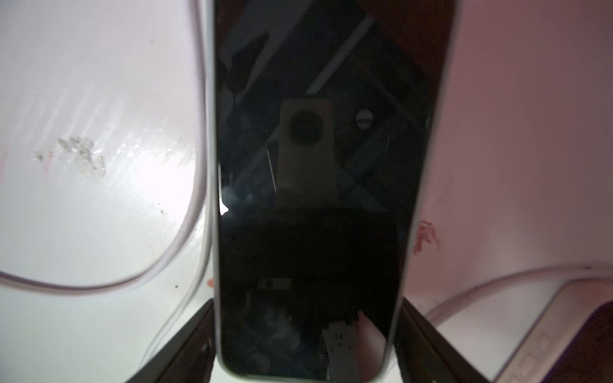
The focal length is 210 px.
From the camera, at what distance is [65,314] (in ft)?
0.320

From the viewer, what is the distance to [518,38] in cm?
7.7

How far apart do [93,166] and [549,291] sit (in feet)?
0.690

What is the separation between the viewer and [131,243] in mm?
91

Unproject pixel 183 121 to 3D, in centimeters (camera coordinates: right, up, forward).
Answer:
(-4.4, 2.3, 7.9)

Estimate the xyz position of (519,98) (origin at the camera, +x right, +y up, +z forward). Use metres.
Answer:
(0.083, 0.032, 0.082)

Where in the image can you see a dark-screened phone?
(315, 166)

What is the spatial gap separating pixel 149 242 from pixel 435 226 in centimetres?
12.3

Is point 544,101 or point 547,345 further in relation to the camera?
point 547,345

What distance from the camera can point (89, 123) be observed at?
78 mm

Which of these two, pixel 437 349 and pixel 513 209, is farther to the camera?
pixel 513 209

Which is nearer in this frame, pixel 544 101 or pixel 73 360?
pixel 544 101

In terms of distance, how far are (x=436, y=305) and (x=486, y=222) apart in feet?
0.143

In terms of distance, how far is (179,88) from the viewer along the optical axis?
76mm

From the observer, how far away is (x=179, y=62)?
74 mm

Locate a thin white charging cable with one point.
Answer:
[199,166]

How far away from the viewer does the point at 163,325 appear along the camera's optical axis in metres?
0.102

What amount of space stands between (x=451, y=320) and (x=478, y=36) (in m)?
0.117

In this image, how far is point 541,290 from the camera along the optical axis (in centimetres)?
10.5
